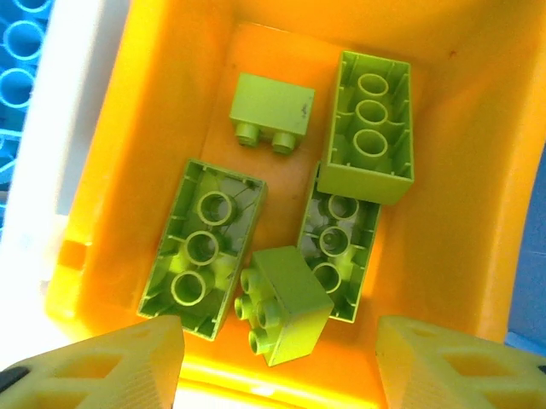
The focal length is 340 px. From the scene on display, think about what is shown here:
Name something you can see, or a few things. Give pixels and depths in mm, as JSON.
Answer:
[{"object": "yellow-orange bin", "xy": [461, 128], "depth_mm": 126}, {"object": "green bricks", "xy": [367, 128], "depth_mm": 131}]

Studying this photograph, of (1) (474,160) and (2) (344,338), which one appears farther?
(2) (344,338)

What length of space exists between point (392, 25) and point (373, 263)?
0.11 m

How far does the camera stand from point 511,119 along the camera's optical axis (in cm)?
10.0

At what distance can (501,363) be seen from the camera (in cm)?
6.5

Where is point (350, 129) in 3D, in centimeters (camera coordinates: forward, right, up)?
(13.6, 3.1, 3.2)

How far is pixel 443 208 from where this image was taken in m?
0.12

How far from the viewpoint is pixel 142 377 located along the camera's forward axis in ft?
0.22

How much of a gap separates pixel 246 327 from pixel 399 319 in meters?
0.07

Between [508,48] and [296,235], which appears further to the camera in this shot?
[296,235]

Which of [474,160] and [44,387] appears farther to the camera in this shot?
[474,160]

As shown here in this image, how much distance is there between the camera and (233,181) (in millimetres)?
138

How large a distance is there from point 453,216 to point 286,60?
0.348ft

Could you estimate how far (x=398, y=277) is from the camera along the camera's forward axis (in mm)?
147

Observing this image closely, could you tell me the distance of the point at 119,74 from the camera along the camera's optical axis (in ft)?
0.29

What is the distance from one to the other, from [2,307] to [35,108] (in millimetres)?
53

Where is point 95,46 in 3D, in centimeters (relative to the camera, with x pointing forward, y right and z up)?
(8.9, -4.8, 4.3)

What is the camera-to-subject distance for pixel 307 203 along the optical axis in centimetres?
14.2
